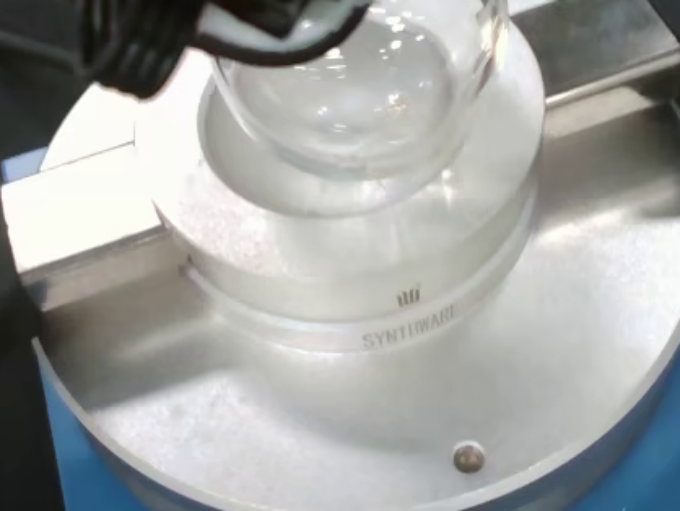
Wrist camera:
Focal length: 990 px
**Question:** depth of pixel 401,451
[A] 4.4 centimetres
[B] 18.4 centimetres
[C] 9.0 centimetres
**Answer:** B

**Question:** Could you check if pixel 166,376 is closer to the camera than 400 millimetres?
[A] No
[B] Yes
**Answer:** B

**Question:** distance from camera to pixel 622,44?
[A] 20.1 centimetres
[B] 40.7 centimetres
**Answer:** A

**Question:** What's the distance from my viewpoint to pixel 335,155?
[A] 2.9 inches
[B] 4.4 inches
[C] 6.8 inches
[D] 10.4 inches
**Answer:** C

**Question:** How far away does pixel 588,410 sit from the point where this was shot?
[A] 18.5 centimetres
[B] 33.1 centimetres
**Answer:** A

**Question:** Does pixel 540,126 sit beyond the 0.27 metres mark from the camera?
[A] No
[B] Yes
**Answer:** A

